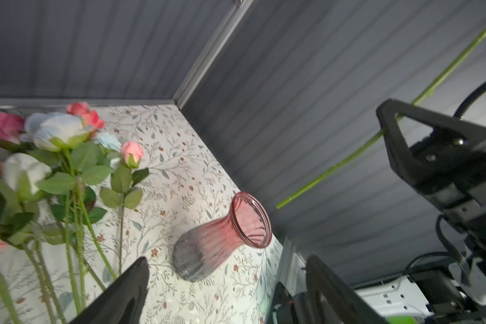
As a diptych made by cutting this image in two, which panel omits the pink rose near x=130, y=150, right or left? right
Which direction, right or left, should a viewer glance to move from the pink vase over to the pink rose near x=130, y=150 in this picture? left
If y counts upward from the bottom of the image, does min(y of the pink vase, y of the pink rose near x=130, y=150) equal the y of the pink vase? yes
